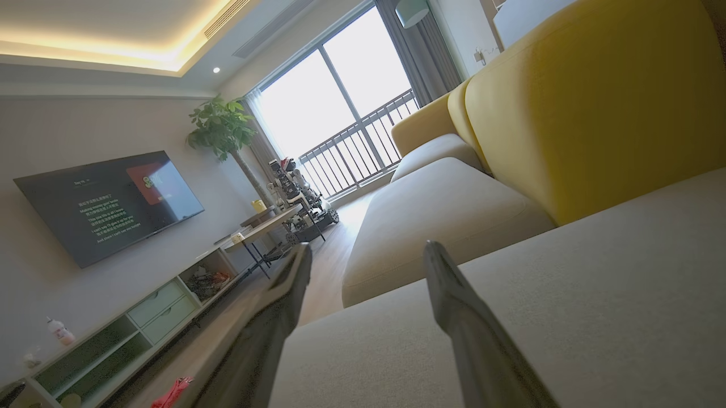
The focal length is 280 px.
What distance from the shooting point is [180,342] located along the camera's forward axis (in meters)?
2.318

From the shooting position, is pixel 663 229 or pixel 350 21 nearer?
pixel 663 229

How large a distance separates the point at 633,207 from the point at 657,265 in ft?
0.558

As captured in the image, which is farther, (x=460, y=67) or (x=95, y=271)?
(x=460, y=67)

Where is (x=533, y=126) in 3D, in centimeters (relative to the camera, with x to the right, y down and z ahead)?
(35.6, -21.1, 57.9)

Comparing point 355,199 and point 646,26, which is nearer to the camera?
point 646,26

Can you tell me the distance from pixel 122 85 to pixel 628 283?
3955 millimetres

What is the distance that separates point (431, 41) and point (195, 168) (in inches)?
123.74

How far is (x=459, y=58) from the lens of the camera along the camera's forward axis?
2.895 metres

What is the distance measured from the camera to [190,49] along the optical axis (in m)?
3.154

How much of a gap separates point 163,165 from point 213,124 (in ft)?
2.727

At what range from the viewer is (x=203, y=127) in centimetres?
333.6

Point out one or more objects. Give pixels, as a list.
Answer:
- big window [340,107]

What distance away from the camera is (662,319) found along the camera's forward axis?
238 mm

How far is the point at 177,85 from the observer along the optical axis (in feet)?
11.293

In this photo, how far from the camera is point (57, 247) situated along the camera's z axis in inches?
73.47

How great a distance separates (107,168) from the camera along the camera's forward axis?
230.0 centimetres

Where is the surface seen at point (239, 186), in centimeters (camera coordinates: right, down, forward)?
(-166.1, -55.1, 374.6)
